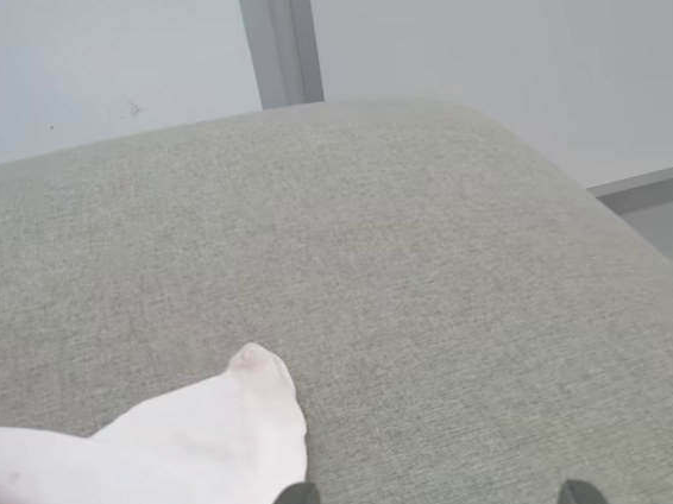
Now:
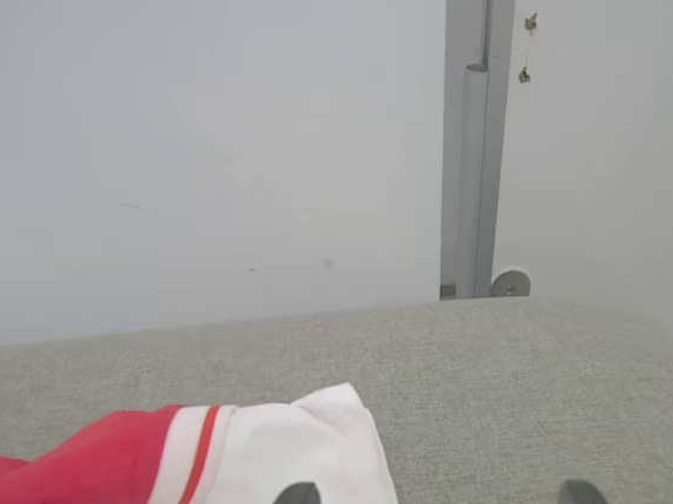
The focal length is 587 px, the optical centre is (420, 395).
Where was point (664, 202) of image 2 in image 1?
[492, 13]
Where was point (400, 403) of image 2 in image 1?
[189, 175]
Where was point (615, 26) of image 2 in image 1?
out of view
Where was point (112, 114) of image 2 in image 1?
out of view
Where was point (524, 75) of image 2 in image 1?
out of view
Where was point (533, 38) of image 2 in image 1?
out of view
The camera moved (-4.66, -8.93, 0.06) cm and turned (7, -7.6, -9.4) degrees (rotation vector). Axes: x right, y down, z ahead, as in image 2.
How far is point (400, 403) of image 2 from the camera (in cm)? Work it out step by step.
In image 1: (189, 175)
Lens distortion: small
Without the rotation = (189, 175) rotated by (-7, 7.6, 9.4) degrees = (312, 234)
Shift in y = 234 − 403 = -169 px
Pixels from centre = 234 − 395 = -161 px
Depth = (focal length × move down − pixels from centre × move ahead) ÷ shift = (587 × (-8.93) − (-161) × 0.06) ÷ (-169) = (-5241.91 − (-9.66)) ÷ (-169) = -5232.25 ÷ (-169) = 31.0 cm
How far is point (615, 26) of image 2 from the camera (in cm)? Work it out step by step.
In image 1: out of view, so can't triangulate
Depth ≈ 48.3 cm
